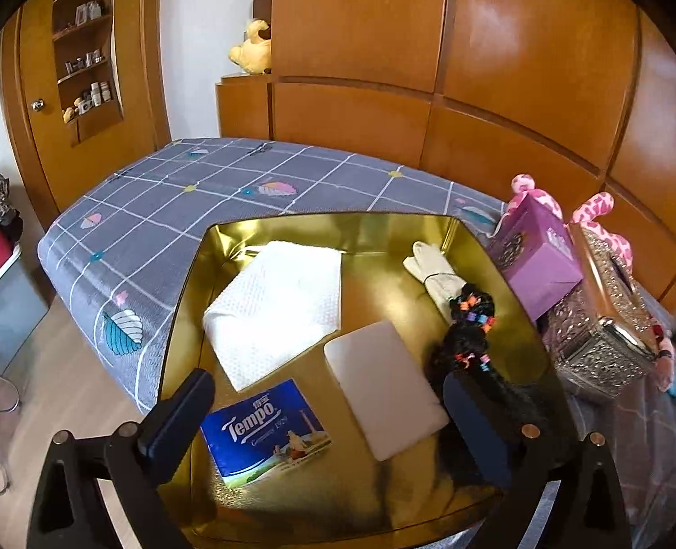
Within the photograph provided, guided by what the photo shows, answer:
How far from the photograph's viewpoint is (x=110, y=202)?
39.6 centimetres

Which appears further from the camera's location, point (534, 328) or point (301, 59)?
point (301, 59)

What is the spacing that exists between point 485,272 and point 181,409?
0.864 ft

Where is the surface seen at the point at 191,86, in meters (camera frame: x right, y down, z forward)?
(-0.812, -1.090, 1.145)

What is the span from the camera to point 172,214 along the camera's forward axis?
14.12 inches

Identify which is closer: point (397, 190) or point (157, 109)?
point (397, 190)

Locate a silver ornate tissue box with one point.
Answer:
(602, 331)

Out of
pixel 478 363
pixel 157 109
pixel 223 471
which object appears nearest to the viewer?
pixel 223 471

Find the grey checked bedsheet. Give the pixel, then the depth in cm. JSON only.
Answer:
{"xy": [151, 209], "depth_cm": 37.0}

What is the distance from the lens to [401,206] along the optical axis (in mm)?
389

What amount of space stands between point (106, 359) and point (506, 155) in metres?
0.683

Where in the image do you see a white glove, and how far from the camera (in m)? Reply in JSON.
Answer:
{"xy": [435, 270], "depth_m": 0.259}

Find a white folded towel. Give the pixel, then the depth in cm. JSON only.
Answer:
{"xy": [277, 308], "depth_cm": 22.4}

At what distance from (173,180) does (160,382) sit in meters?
0.450

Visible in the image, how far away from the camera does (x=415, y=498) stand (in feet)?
0.438

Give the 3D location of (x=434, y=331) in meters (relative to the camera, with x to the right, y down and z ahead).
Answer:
(0.086, 0.050, 0.234)

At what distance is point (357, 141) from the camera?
1.801ft

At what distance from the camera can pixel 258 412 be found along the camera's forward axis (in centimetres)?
15.0

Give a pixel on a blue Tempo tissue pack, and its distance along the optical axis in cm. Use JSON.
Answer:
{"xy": [266, 432], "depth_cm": 14.1}

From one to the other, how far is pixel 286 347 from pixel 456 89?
50.8 cm

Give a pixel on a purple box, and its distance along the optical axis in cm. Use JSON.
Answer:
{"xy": [534, 259], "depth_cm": 19.3}

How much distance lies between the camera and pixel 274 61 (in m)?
0.493

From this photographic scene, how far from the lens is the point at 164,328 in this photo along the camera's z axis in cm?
21.7
